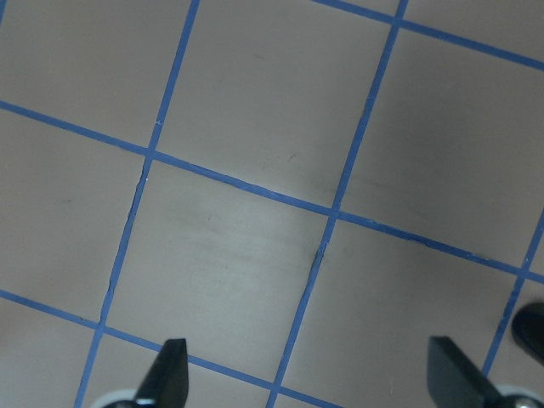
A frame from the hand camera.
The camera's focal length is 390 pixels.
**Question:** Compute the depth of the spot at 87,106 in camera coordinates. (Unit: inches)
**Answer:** 19.4

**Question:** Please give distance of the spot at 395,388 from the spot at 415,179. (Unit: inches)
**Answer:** 10.4

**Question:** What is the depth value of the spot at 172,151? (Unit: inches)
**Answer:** 19.3

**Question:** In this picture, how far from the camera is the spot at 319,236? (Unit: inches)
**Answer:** 19.2

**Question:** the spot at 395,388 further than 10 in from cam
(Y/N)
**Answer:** Y.

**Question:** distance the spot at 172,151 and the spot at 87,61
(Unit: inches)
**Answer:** 6.1

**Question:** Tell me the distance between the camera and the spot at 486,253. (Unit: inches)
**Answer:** 18.8

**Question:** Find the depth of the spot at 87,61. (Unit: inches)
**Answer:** 19.2

